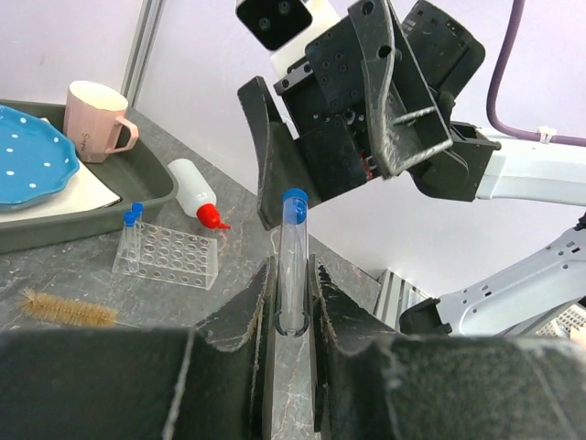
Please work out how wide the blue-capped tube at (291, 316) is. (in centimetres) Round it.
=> The blue-capped tube at (291, 316): about 1 centimetre.
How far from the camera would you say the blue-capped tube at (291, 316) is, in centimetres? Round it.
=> That's 12 centimetres.
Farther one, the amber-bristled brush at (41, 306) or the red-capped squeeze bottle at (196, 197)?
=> The red-capped squeeze bottle, by depth.
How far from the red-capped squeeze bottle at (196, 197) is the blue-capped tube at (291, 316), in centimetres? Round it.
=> Looks like 51 centimetres.
